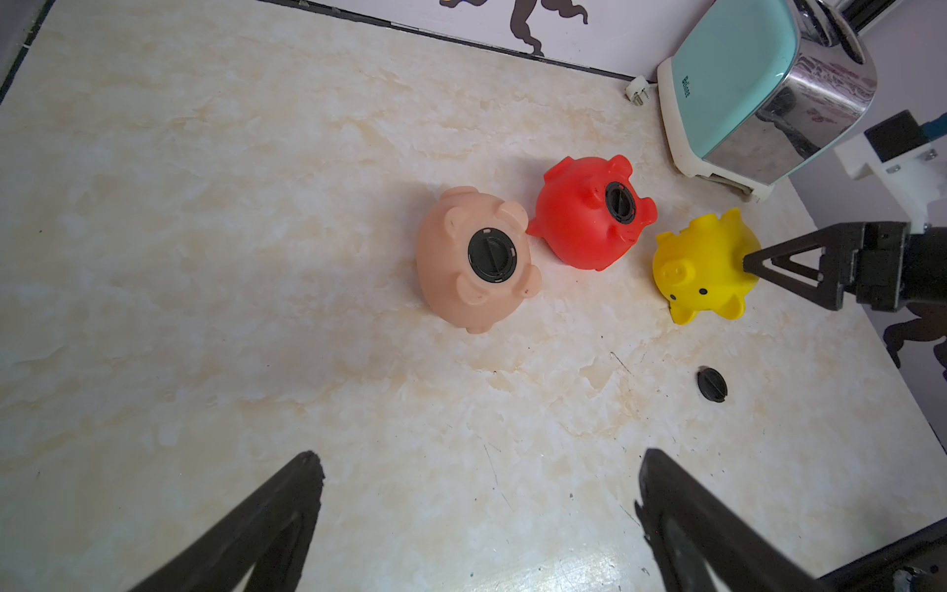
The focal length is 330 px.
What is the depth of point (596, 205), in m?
0.322
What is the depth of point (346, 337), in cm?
30.4
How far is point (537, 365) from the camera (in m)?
0.347
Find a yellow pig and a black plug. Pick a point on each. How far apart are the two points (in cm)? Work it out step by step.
Yellow pig: pixel (698, 261), depth ≈ 37.1 cm
Black plug: pixel (491, 254), depth ≈ 27.0 cm
Offset in the image plane ≈ 23.5 cm
Depth offset = 37.1 - 27.0 = 10.1 cm
Total distance = √(offset in the image plane² + depth offset²) = √(23.5² + 10.1²) = 25.6 cm
